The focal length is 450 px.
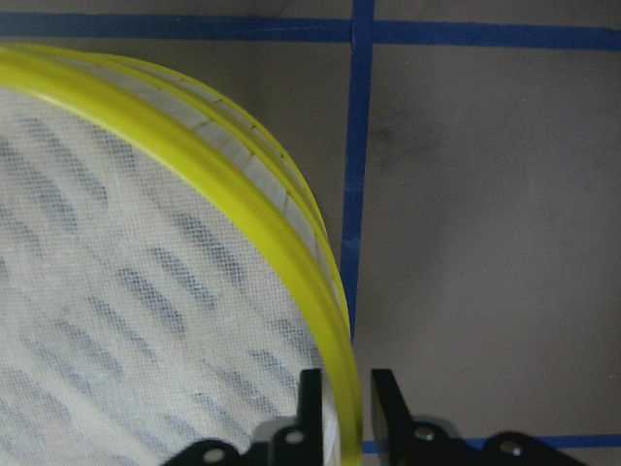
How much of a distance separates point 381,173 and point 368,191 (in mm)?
12

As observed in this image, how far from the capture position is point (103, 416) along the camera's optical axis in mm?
177

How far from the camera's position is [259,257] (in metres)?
0.156

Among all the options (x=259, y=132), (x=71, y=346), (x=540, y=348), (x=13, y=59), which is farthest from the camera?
(x=540, y=348)

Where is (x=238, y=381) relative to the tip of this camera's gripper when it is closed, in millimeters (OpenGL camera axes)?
(-41, 2, -13)

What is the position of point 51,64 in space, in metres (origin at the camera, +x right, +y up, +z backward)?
(-0.063, 0.039, -0.106)

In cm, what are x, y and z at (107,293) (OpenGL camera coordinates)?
(-7.7, -2.3, -16.5)

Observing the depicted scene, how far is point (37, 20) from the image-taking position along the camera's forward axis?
199mm

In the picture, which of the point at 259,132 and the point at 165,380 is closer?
the point at 165,380

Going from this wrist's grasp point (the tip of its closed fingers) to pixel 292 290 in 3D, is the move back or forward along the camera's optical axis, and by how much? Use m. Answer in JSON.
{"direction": "back", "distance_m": 0.036}

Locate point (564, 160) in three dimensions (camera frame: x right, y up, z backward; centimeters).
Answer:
(12.7, 3.6, -23.0)

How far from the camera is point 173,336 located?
0.169 metres

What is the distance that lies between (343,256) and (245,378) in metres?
0.091

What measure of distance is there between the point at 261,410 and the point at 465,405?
154 mm

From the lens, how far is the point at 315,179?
0.745 ft

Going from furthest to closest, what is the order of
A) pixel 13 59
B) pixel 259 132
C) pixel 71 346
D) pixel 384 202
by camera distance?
pixel 384 202 > pixel 259 132 > pixel 71 346 > pixel 13 59

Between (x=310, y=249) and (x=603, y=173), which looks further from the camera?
(x=603, y=173)

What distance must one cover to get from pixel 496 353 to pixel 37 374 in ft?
0.766

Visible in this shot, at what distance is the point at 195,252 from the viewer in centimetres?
15.9

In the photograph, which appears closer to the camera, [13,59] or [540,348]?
[13,59]

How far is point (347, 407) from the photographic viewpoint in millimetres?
137

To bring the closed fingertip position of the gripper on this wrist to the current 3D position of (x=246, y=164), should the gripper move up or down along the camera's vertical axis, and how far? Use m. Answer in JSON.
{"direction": "up", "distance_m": 0.080}

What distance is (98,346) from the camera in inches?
6.71

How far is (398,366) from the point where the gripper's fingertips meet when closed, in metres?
0.113

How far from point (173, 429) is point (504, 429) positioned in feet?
0.686

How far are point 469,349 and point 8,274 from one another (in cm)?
23.1

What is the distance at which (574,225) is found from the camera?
0.793 feet
